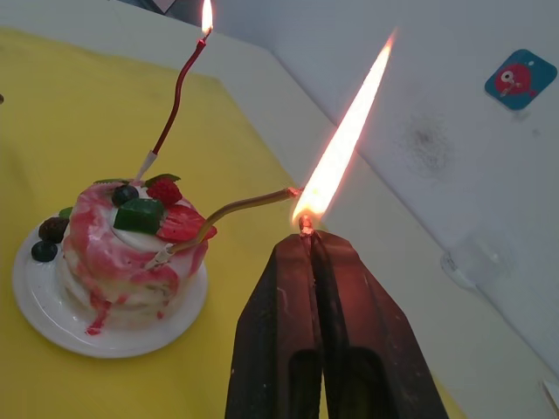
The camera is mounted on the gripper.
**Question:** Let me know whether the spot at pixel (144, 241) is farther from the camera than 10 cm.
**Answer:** yes

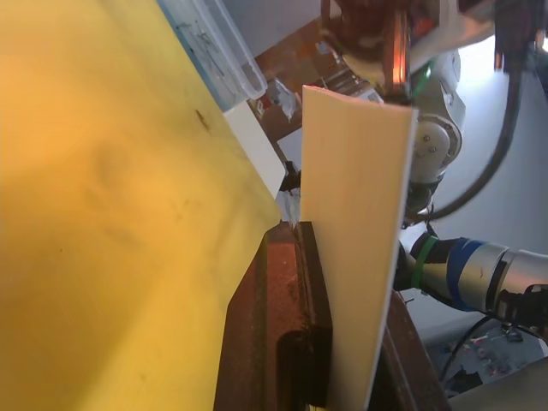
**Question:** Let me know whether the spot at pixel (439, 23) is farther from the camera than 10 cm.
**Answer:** yes

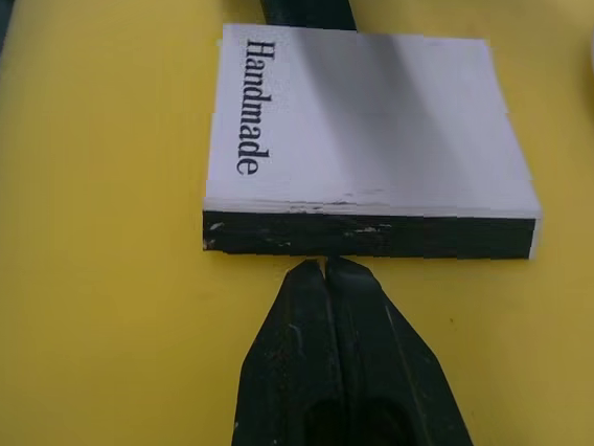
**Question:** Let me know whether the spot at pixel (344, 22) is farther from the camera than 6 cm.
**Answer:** yes

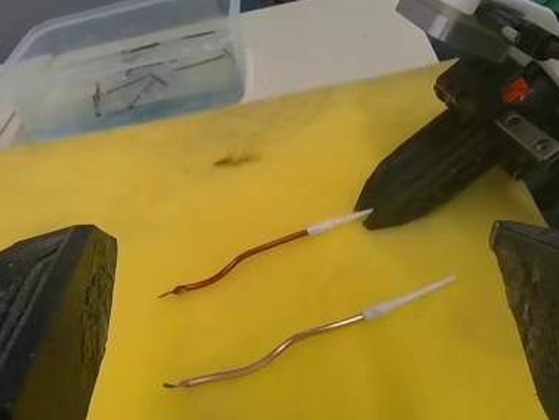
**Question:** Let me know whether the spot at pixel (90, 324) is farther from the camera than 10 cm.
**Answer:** no

